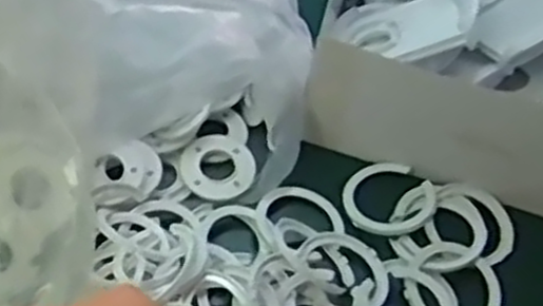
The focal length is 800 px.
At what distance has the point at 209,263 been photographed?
1.400 feet

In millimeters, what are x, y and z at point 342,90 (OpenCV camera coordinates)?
(38, -35, 457)

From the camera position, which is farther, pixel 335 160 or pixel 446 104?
pixel 335 160

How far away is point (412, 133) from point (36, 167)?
21.2 centimetres

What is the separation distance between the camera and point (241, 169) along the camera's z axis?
0.482 metres

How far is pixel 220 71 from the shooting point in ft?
1.369

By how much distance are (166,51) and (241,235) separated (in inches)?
4.78

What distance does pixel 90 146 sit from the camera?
454 millimetres

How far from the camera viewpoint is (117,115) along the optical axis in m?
0.445

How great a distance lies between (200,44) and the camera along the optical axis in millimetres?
417

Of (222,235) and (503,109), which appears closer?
(503,109)

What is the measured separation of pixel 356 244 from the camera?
0.462 meters

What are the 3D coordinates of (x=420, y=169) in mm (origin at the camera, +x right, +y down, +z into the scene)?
(87, 10, 494)

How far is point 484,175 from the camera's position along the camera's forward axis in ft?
1.571

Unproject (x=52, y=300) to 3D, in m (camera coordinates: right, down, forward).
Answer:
(-0.105, 0.071, 0.372)

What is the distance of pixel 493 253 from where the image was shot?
1.524 feet

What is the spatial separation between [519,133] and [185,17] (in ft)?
0.613

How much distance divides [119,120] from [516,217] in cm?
24.2

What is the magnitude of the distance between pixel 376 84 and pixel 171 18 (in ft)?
0.385

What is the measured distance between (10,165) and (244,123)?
0.507ft
